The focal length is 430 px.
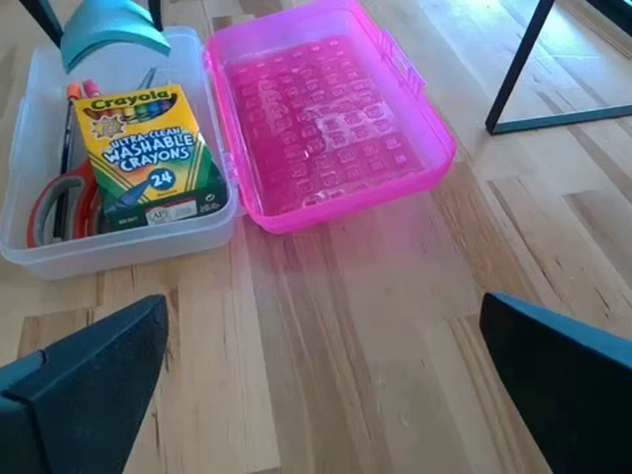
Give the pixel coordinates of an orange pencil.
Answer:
[75, 92]

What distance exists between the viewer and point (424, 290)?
25.9 cm

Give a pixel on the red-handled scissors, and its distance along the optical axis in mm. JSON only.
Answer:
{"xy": [55, 211], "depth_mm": 265}

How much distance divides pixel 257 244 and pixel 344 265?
0.057m

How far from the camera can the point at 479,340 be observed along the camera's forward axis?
9.55 inches

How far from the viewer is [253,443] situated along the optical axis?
0.668ft

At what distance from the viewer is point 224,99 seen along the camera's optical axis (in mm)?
333

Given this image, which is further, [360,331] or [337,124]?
[337,124]

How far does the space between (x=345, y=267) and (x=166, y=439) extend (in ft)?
0.446

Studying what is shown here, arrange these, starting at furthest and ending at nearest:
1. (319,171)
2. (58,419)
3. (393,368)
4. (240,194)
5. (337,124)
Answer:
(337,124), (319,171), (240,194), (393,368), (58,419)

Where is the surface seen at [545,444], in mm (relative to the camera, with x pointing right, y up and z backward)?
(46, -41, -88)

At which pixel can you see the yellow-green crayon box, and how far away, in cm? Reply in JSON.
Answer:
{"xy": [144, 156], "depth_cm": 25.2}

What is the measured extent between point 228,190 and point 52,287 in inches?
4.76

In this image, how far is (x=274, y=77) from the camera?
370 mm

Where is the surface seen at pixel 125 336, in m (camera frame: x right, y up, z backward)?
(-0.038, -0.020, -0.082)

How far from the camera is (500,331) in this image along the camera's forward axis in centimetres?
10.1

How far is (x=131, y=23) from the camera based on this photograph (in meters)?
0.248

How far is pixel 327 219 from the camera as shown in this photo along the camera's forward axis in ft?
0.854

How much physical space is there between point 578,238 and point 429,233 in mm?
97

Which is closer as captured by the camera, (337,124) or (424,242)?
(424,242)
